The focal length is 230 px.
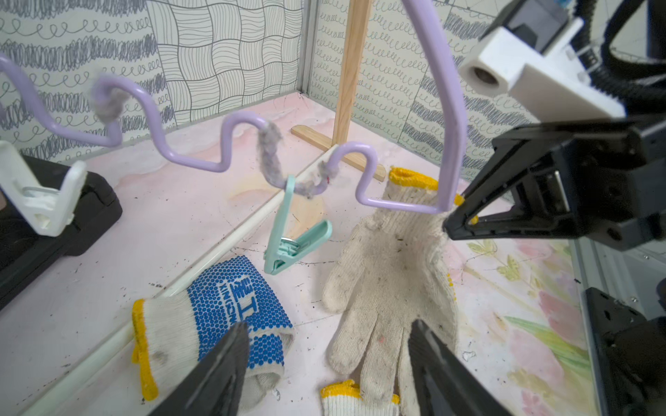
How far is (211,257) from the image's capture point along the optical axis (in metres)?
0.262

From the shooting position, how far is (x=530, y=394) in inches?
9.81

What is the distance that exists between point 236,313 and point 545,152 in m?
0.278

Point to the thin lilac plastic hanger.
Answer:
(451, 108)

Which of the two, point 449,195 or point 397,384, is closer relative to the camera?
point 449,195

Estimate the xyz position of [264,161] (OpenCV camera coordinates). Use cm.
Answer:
(-2.9, -1.7, 10.4)

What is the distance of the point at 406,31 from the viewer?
524 millimetres

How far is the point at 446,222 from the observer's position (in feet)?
0.591

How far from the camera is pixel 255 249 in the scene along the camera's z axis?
0.305 m

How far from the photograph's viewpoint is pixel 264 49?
0.566 m

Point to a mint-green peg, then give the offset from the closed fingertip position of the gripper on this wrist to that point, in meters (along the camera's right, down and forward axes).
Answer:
(276, 232), offset (-0.030, -0.034, 0.041)

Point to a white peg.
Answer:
(40, 198)

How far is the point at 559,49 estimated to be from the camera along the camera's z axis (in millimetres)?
136

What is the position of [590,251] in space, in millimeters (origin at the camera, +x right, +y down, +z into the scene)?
(485, 86, 431)

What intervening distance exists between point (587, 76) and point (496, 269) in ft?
0.962

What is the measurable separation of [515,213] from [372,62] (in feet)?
1.768

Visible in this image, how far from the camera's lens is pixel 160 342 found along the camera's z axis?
19.7 cm

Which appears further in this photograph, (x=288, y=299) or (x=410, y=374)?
(x=288, y=299)

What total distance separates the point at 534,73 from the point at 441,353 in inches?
6.35

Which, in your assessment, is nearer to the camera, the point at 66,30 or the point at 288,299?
the point at 288,299
